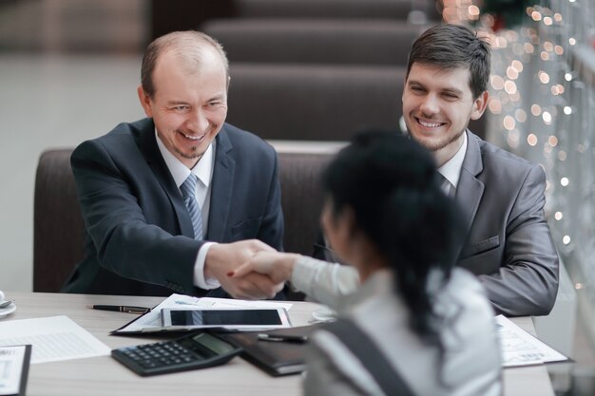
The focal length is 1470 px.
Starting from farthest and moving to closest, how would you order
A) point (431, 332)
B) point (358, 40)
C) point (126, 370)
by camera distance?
point (358, 40)
point (126, 370)
point (431, 332)

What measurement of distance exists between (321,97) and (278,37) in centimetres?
177

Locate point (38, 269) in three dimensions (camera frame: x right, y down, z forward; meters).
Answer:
(-0.83, 0.23, 4.69)

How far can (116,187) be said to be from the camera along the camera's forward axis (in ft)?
12.2

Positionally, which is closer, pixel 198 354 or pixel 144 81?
pixel 198 354

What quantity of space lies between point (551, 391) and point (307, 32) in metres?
6.38

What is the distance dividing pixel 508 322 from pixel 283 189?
4.89 ft

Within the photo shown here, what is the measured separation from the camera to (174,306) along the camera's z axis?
134 inches

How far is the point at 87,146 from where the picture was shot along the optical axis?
3.80 meters

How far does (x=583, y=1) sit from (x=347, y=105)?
1607mm

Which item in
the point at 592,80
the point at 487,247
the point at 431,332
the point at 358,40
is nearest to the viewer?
the point at 431,332

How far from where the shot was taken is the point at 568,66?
20.5ft

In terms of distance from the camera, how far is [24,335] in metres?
3.15

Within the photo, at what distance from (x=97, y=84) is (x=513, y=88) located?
15.3ft

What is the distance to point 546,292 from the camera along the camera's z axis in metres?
3.47

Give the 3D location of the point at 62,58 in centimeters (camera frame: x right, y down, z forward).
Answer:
(-239, -142, 1496)

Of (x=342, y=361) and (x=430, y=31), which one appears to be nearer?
(x=342, y=361)

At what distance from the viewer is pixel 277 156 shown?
4235mm

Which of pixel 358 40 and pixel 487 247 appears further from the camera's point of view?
pixel 358 40

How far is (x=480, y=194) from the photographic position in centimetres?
366

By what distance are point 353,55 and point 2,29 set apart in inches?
342

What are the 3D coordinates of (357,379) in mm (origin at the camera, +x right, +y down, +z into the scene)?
(80, 241, 1951)

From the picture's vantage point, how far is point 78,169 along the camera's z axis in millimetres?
3822
